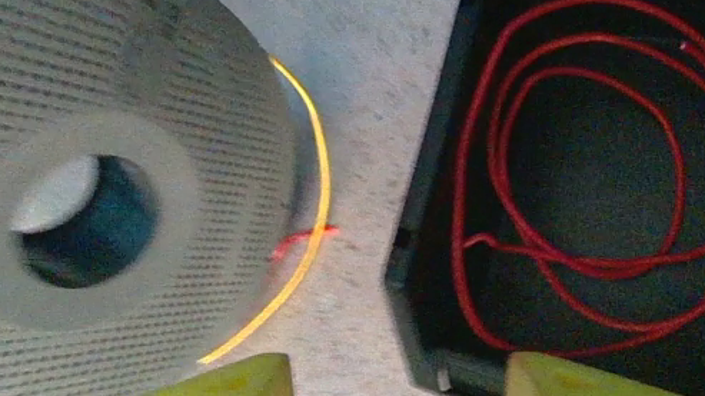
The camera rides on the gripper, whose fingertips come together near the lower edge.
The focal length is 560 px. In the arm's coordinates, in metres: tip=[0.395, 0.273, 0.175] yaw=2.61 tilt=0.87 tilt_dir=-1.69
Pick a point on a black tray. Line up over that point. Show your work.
Black tray: pixel (425, 146)
Going straight down, the gripper lands at: (565, 363)
Gap right in the image ≈ -0.027 m
Gap up in the image ≈ 0.073 m
Image right, in the arm's axes = (cos(yaw), sin(yaw)) = (cos(2.61), sin(2.61)) = (-0.862, 0.507)
Image up, in the arm's axes = (-sin(yaw), cos(yaw)) = (-0.507, -0.862)
Move = gap right × image right + gap up × image up = -0.027 × (-0.862, 0.507) + 0.073 × (-0.507, -0.862) = (-0.014, -0.077) m
New position = tip + move = (0.395, 0.273) + (-0.014, -0.077) = (0.381, 0.196) m
Distance to move = √((-0.014)² + (-0.077)²) = 0.078 m
Lined up already (within 0.02 m)? 0.078 ≥ 0.02, so no
